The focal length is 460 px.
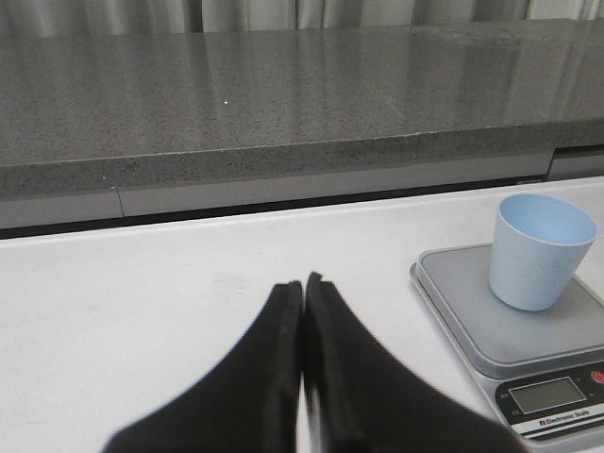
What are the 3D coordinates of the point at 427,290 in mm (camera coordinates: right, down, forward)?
(121, 82, 449)

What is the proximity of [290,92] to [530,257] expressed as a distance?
1.478ft

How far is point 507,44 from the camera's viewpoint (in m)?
0.952

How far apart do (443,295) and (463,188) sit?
0.279 m

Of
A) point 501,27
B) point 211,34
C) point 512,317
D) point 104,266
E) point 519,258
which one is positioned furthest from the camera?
point 501,27

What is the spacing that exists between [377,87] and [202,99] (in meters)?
0.273

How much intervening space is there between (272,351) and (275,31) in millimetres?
1054

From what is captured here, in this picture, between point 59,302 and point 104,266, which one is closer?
point 59,302

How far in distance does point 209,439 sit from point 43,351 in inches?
17.04

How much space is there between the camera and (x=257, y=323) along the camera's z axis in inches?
3.86

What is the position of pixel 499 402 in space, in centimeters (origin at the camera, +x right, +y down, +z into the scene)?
(14.9, 14.9, 35.3)

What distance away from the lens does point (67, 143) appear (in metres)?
0.555

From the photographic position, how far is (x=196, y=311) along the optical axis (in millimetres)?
458

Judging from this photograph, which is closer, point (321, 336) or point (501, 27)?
point (321, 336)

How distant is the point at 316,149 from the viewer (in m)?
0.567

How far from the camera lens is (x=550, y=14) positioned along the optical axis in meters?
1.168

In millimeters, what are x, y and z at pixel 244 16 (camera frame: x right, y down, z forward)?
(-130, -424, 1043)

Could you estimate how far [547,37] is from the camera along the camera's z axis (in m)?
1.008

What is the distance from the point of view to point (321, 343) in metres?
0.090

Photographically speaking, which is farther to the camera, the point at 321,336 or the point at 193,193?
the point at 193,193

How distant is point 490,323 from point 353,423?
37.7 cm

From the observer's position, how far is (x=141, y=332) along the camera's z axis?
1.431 feet

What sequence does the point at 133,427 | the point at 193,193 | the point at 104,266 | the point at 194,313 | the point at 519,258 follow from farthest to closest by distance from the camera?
the point at 193,193 → the point at 104,266 → the point at 194,313 → the point at 519,258 → the point at 133,427
